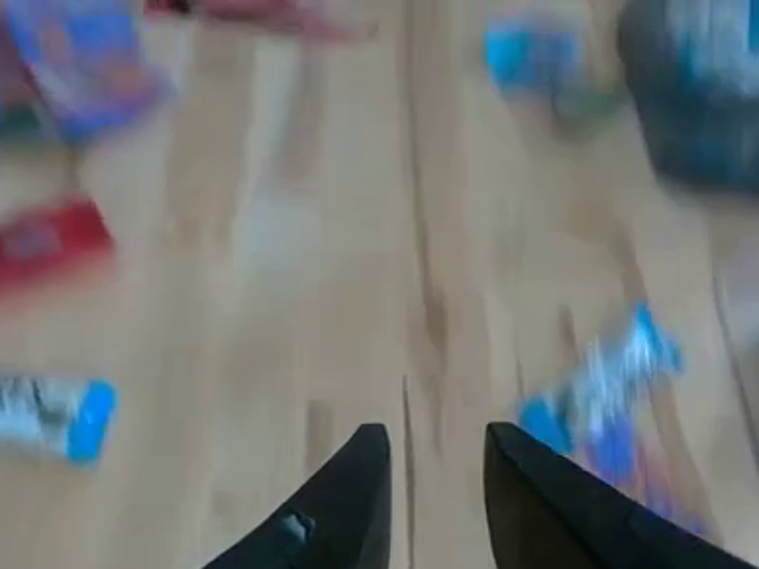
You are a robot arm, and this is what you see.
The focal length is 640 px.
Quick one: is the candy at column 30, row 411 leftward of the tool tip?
yes
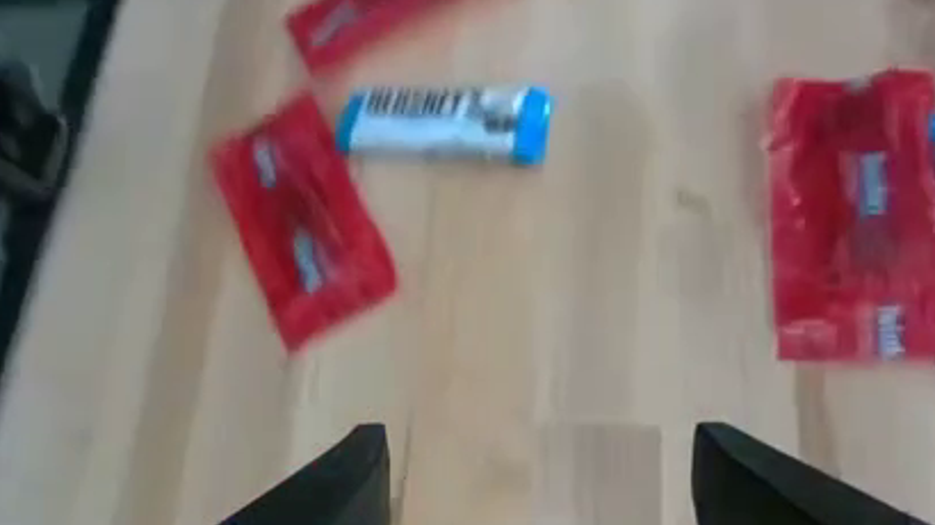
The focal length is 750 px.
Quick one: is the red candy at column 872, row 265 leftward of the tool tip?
no
